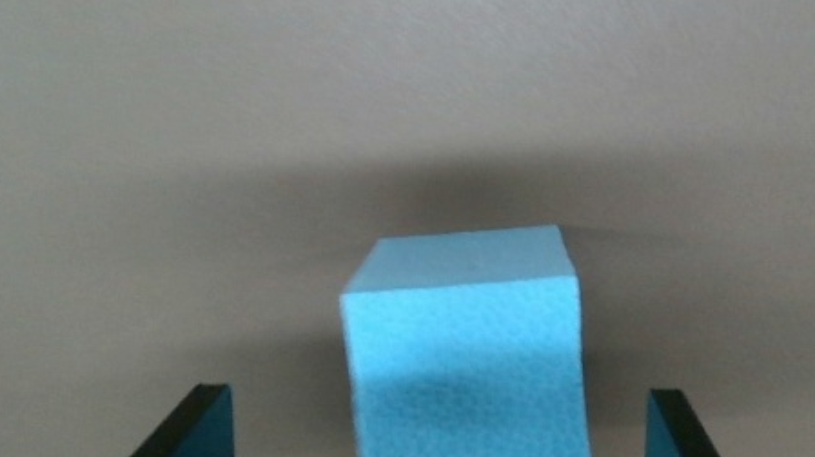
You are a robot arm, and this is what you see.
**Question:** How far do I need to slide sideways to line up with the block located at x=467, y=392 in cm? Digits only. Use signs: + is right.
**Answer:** 0.6

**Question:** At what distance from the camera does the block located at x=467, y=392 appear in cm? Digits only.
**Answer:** 16.4

